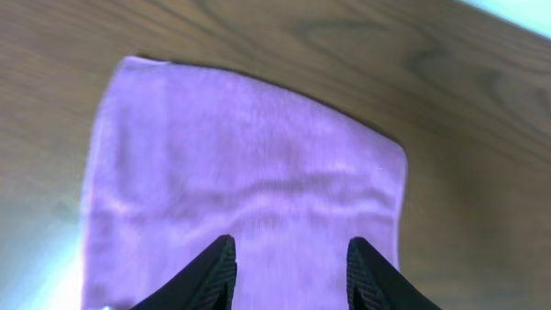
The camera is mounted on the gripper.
- aligned with the cloth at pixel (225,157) within 4 centimeters?
A) No
B) Yes
- A) No
- Give me the range from the camera to the cloth.
A) 29.0 centimeters
B) 14.8 centimeters
- A) 29.0 centimeters
